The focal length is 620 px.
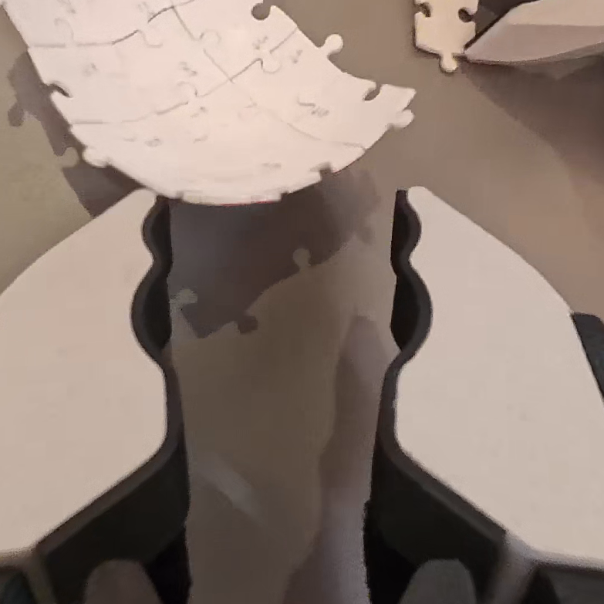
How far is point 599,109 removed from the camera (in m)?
0.225

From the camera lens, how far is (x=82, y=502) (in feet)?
0.222

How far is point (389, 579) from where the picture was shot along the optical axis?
6.63 inches

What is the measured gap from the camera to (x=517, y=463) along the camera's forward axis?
73 millimetres

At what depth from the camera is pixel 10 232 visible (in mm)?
158

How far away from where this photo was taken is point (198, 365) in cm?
16.6

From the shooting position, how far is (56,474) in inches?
2.76

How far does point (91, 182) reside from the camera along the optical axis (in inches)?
6.56

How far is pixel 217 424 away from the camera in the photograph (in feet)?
0.538

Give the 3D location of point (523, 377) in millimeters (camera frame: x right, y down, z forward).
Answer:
(28, 9, 83)
